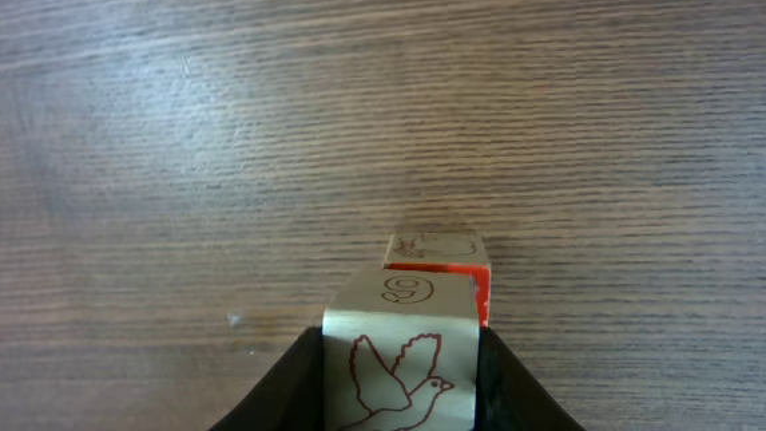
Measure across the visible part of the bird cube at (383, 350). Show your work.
Actual size ~ 3.0 cm
Endpoints: (324, 350), (477, 350)
Size in the image = 477 - 324 = 153 px
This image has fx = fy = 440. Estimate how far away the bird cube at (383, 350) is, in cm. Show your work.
Depth = focal length * actual size / size in the image = 440 * 3.0 / 153 = 8.6 cm
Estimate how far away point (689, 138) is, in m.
0.135
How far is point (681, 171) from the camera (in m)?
0.137
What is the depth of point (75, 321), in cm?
16.4
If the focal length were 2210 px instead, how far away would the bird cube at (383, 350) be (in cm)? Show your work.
Depth = focal length * actual size / size in the image = 2210 * 3.0 / 153 = 43.3 cm
